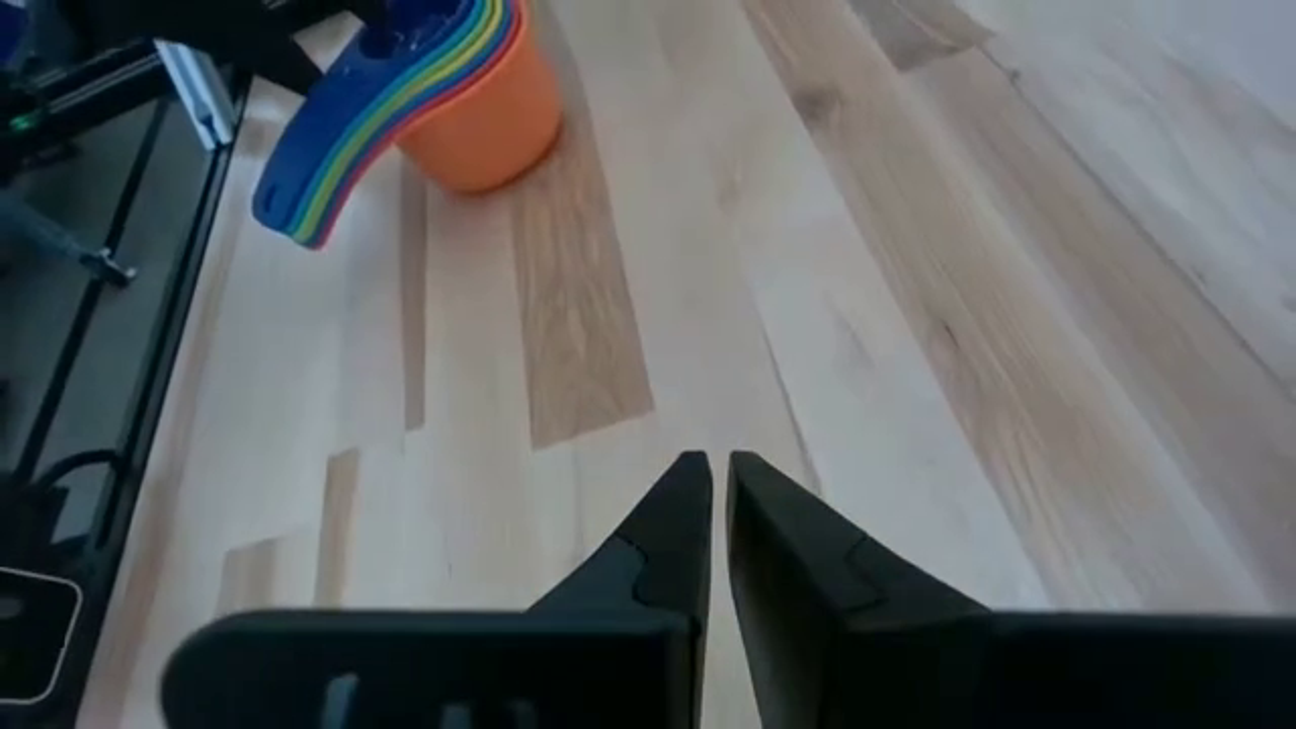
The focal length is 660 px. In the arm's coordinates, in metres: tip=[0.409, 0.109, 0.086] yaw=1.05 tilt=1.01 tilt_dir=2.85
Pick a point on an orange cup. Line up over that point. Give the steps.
Orange cup: at (478, 140)
Going straight down, the gripper lands at: (810, 614)
Error right in the image ≈ -0.108 m
Error up in the image ≈ 0.195 m
Image right, in the arm's axes = (cos(yaw), sin(yaw)) = (cos(1.05), sin(1.05)) = (0.498, 0.867)
Image up, in the arm's axes = (-sin(yaw), cos(yaw)) = (-0.867, 0.498)
Move = error right * image right + error up * image up = -0.108 * (0.498, 0.867) + 0.195 * (-0.867, 0.498) = (-0.223, 0.003) m
Goal = tip + move = (0.409, 0.109) + (-0.223, 0.003) = (0.186, 0.112) m
Distance to move = sqrt((-0.223)^2 + 0.003^2) = 0.223 m
Lined up to begin with (within 0.02 m)? 0.223 >= 0.02, so no
